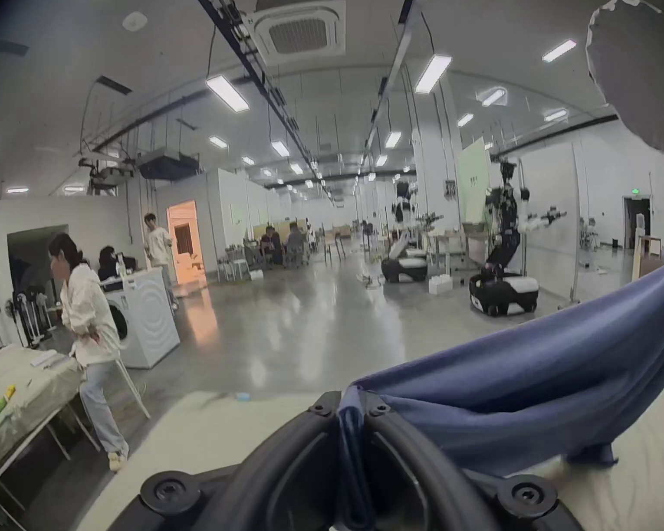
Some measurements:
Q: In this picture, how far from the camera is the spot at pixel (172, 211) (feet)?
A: about 21.7 ft
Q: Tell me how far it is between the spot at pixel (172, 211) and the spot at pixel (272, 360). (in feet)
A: about 22.9 ft
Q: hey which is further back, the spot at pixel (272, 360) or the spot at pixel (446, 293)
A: the spot at pixel (446, 293)
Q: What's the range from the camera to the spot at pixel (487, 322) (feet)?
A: about 6.3 ft
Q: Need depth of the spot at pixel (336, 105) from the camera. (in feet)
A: about 22.5 ft
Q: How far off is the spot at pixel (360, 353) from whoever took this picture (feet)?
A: about 6.0 ft
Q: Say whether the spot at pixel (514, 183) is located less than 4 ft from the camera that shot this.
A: no
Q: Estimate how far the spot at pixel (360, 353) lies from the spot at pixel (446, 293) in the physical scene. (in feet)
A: about 5.6 ft
